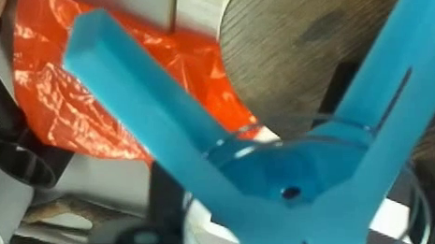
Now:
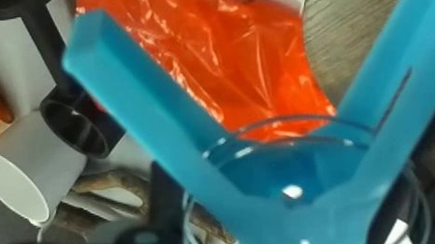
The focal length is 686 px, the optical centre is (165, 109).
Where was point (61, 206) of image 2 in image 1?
[13, 237]
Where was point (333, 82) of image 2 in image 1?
[252, 96]
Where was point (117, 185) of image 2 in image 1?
[66, 211]
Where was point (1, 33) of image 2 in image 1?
out of view
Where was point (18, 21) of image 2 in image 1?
out of view
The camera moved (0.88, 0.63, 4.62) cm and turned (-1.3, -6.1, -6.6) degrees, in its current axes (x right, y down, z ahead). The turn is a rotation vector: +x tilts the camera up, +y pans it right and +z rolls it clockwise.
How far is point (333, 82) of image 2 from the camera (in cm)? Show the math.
Match in image 1: (252, 96)
Lens distortion: small
Without the rotation = (252, 96) rotated by (1.3, 6.1, 6.6) degrees = (329, 95)
Disparity in y = 95 - 82 = 13 px
Pixels from centre = 95 - 109 = -14 px
Depth = (focal length * move down - pixels from centre * move ahead) / disparity = (686 * 0.63 - (-14) * 4.62) / 13 = (432.18 - (-64.68)) / 13 = 496.86 / 13 = 38.2 cm
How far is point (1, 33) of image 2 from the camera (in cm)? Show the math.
Match in image 1: out of view, so can't triangulate
Estimated depth ~ 60.1 cm
